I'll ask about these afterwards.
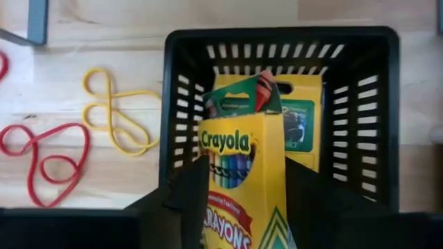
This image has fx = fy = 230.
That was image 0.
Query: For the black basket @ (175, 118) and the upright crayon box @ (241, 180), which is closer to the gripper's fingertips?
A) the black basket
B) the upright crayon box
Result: B
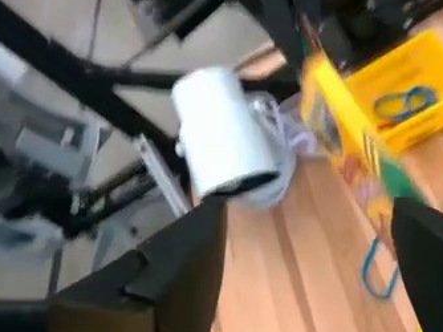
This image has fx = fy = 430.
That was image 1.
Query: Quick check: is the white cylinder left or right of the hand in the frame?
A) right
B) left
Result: B
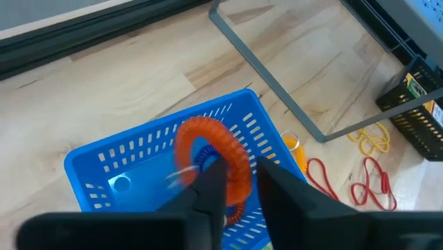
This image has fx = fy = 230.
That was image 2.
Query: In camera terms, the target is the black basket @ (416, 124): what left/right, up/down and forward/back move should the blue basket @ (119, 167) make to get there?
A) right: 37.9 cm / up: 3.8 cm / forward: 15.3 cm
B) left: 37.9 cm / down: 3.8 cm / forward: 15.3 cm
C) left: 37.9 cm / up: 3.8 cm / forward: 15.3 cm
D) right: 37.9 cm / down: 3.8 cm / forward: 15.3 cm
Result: A
